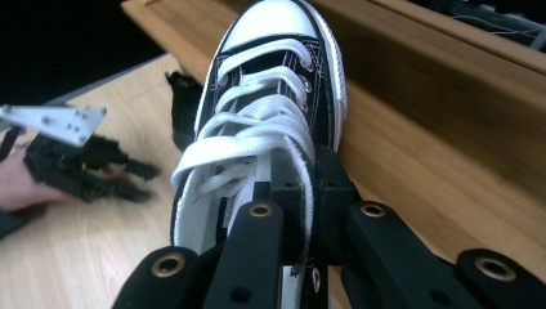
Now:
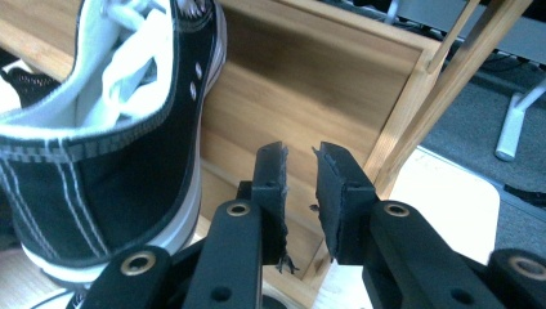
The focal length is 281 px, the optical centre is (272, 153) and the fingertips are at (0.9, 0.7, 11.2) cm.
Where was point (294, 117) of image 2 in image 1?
[460, 187]
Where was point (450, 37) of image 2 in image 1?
out of view
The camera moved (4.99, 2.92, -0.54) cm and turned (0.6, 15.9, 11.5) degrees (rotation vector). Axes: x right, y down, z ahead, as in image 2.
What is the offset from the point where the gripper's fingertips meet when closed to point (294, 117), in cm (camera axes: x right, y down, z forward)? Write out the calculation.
In image 1: (460, 187)
Lens distortion: small
Without the rotation = (460, 187) rotated by (-0.6, -15.9, -11.5) degrees = (366, 159)
Parallax in x = 366 - 294 = 72 px
Pixels from centre = 366 - 272 = 94 px
Depth = (focal length * move right - pixels from centre * move ahead) / parallax = (281 * 4.99 - 94 * (-0.54)) / 72 = (1402.19 - (-50.76)) / 72 = 1452.95 / 72 = 20.2 cm
Right of the camera = (x - centre x) * depth / focal length = (294 - 272) * 20.2 / 281 = 1.6 cm
Down from the camera = (y - centre y) * depth / focal length = (117 - 153) * 20.2 / 281 = -2.6 cm
From the fingertips = (right, down, depth) - fingertips = (1.6, -2.6, 20.2) - (0.9, 0.7, 11.2) = (0.7, -3.3, 9.0) cm
Would closing now pinch that exact spot? no
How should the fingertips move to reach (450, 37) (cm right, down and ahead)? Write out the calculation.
In image 1: out of view, so can't triangulate
Estimated depth: about 21.2 cm
Right of the camera: about 13.5 cm
Down from the camera: about -8.9 cm
From the fingertips = (right, down, depth) - fingertips = (13.5, -8.9, 21.2) - (0.9, 0.7, 11.2) = (12.6, -9.6, 10.0) cm
Would closing now pinch that exact spot? no
